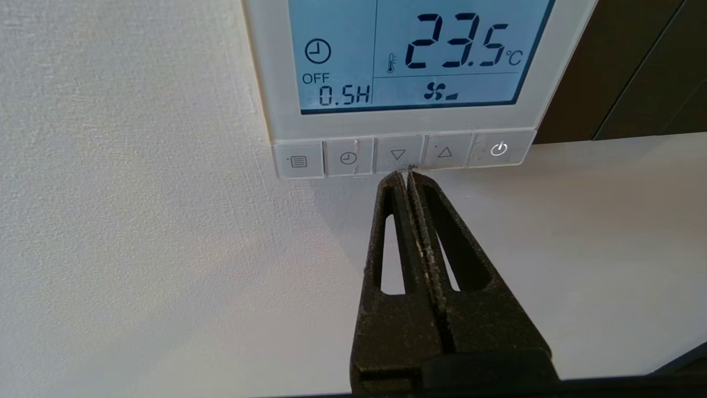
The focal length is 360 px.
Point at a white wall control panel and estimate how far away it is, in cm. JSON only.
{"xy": [405, 124], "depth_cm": 10.3}
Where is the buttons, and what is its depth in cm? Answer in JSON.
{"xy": [348, 158], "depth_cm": 11.0}
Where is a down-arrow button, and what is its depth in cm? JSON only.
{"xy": [397, 154], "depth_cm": 11.1}
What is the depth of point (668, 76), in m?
0.11
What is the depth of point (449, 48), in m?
0.09
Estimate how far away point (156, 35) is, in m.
0.10
